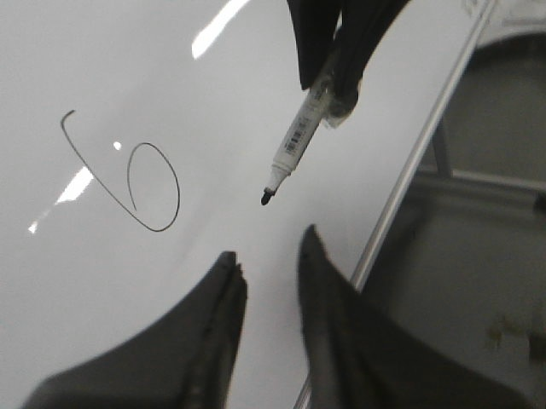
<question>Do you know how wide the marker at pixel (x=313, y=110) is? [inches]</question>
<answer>Around 0.5 in</answer>
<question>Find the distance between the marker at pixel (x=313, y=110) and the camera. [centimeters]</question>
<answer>Around 24.2 cm</answer>
